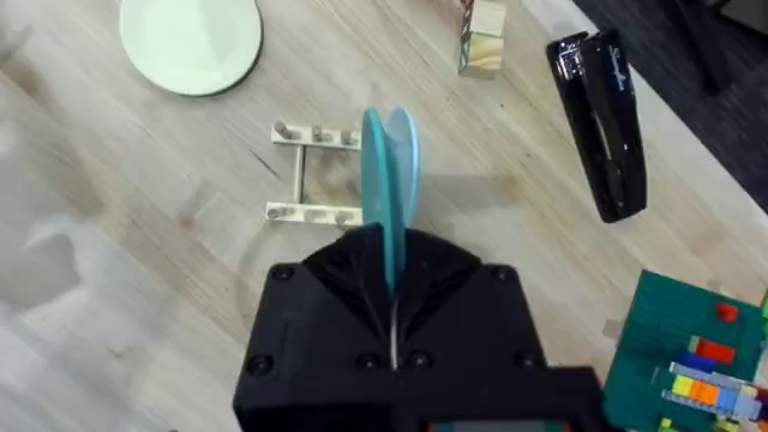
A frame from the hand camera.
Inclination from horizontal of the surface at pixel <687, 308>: 3°
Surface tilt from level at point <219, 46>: 2°
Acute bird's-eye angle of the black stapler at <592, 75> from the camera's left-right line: 71°
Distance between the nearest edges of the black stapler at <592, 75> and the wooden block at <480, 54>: 5.3 centimeters
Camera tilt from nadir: 8°
